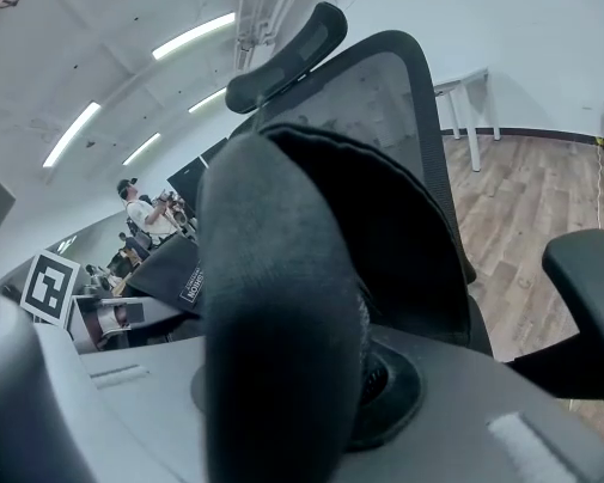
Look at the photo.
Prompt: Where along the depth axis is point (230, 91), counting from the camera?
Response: ~0.38 m

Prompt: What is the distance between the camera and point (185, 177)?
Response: ~1.66 m

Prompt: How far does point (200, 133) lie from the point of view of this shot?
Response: ~4.27 m

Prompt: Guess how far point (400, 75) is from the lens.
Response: ~0.22 m

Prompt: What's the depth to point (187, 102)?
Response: ~3.53 m

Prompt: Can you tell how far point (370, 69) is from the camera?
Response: ~0.24 m

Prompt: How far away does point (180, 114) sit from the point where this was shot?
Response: ~3.71 m

